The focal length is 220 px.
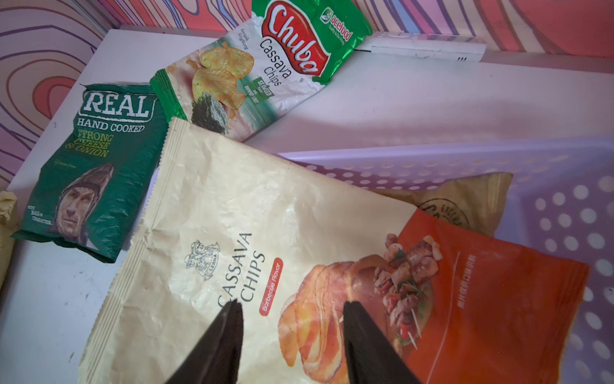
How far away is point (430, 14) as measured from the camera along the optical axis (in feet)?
0.85

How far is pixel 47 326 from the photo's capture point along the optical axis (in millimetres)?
275

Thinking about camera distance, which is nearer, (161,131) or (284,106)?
(284,106)

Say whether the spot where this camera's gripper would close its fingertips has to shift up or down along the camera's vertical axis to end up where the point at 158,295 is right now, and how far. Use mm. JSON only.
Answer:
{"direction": "down", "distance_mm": 26}

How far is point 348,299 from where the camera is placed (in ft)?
0.47

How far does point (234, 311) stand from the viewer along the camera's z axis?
8.5 centimetres

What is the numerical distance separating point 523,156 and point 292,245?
16.0 cm

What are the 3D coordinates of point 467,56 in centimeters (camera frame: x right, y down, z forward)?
(19.4, -14.4, 24.5)

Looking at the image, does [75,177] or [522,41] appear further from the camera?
[75,177]

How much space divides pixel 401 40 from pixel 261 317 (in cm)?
32.3

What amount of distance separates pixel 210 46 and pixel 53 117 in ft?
1.31

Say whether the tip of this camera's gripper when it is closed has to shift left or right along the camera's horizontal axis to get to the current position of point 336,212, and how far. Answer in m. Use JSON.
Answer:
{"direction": "right", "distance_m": 0.027}

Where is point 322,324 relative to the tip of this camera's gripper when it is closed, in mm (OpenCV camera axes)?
(16, 32, 49)

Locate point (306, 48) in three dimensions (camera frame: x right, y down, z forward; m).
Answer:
(0.013, -0.185, 0.299)

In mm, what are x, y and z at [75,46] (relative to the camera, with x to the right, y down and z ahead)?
(-472, -288, 456)

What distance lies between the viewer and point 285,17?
1.009 feet

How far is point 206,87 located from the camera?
0.29 metres

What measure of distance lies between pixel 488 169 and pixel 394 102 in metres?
0.14

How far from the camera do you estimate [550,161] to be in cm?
13.9

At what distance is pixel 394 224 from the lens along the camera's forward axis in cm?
15.4

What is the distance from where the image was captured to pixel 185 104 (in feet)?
0.94

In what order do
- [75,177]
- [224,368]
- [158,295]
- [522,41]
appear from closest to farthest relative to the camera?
1. [224,368]
2. [158,295]
3. [522,41]
4. [75,177]

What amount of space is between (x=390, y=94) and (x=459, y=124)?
80mm

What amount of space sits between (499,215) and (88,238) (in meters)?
0.43

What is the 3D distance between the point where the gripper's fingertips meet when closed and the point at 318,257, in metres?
0.06

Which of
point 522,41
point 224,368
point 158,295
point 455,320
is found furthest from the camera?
point 522,41
